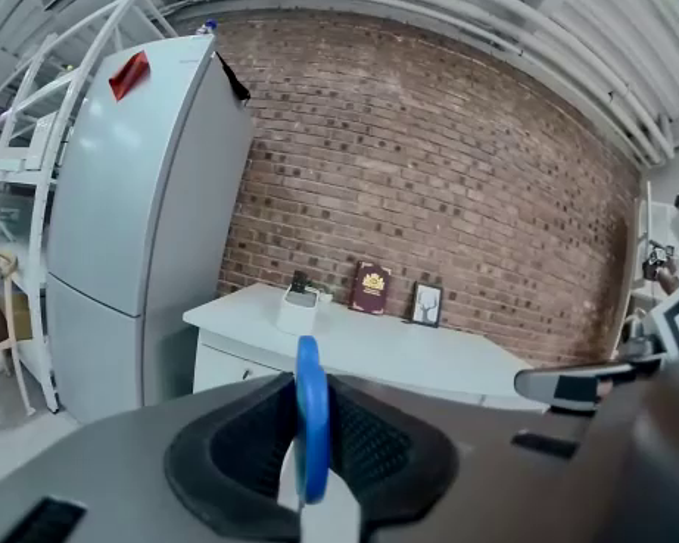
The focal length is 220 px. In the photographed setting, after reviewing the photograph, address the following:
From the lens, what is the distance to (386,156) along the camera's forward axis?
1.05 meters

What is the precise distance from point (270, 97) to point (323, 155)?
476 mm

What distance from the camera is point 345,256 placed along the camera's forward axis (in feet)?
3.55

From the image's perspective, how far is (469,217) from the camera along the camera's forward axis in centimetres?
110.4

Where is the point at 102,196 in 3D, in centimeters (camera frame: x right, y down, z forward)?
(-66.1, -21.4, 39.8)

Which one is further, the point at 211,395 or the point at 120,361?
the point at 120,361

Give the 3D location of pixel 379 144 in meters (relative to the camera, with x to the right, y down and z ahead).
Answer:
(0.217, -0.643, 1.048)

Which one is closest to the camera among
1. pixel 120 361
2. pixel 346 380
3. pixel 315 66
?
pixel 346 380

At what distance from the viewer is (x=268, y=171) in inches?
40.43

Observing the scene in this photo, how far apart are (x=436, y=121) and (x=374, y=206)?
62.2cm

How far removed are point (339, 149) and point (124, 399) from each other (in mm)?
1391

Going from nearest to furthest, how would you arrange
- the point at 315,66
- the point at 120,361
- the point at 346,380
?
the point at 346,380 → the point at 120,361 → the point at 315,66

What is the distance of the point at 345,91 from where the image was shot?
101.4 cm

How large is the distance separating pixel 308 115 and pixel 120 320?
1.22 meters

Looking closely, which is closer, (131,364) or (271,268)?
(131,364)

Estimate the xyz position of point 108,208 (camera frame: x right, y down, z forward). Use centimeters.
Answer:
(-63.1, -17.5, 40.6)

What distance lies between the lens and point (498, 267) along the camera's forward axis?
3.737 feet

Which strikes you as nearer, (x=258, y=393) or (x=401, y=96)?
(x=258, y=393)

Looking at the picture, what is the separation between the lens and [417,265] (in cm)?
110.7

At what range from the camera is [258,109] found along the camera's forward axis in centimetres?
99.4

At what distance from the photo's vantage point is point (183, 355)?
0.77 m

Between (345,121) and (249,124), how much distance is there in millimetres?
488

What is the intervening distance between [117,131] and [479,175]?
1.58 metres
